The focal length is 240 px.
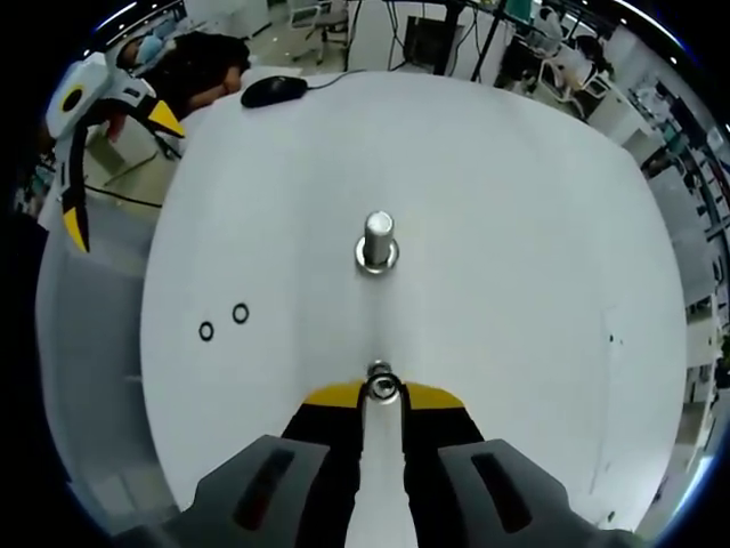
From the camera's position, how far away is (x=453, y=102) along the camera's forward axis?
287 millimetres

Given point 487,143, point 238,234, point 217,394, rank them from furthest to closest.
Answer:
point 487,143 → point 238,234 → point 217,394

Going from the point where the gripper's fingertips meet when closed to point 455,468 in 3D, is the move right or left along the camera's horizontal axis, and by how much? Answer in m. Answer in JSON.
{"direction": "right", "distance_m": 0.018}

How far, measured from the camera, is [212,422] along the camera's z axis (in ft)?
0.520

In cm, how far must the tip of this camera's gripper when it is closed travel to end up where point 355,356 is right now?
6.2

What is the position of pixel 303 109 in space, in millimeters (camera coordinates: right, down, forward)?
(-98, -238, 268)

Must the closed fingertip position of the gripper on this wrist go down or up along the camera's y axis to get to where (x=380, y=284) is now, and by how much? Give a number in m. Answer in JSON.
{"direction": "up", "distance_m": 0.057}

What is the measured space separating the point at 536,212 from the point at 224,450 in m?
0.419

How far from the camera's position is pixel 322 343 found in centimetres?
18.7

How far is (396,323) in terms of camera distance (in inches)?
7.62

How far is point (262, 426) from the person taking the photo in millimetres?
163

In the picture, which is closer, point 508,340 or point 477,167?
point 508,340

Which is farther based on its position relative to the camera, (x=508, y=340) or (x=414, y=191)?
(x=414, y=191)

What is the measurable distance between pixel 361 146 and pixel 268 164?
108 millimetres

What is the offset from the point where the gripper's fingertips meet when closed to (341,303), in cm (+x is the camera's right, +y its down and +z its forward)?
(-3.1, -4.2, 7.1)

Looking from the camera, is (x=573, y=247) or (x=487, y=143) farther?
(x=487, y=143)

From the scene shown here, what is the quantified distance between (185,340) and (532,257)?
14.30 inches

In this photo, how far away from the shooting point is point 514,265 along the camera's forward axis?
213mm

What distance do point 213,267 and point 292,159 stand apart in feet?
0.476

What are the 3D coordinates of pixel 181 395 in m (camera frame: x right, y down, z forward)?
(-0.191, 0.115, 0.163)

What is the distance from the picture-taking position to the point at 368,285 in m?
0.202

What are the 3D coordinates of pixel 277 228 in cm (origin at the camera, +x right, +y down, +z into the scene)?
(-9.1, -4.8, 21.4)

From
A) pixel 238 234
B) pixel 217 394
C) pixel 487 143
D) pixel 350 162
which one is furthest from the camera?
pixel 487 143

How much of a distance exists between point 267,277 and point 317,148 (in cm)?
15.7

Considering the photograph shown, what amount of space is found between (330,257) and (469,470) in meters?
0.187

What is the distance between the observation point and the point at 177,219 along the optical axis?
0.215 meters

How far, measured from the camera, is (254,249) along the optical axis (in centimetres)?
20.7
